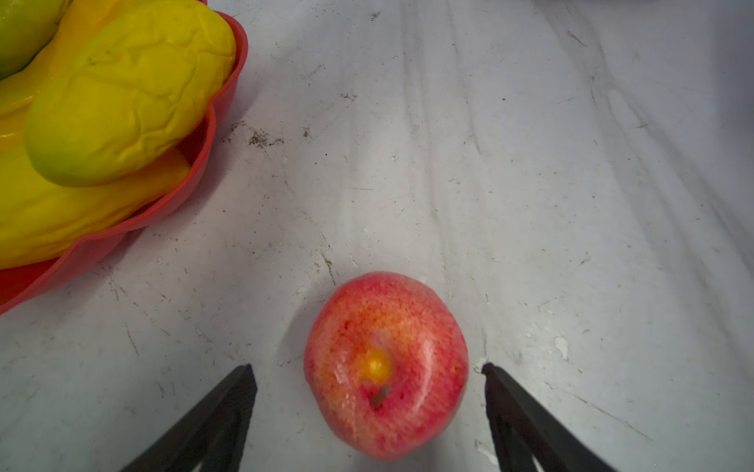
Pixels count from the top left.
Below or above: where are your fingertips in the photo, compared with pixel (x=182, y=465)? Above
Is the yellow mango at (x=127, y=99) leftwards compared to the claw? Yes
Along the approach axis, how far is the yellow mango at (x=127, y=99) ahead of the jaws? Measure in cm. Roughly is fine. Roughly 7 cm
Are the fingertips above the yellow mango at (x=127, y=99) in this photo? No
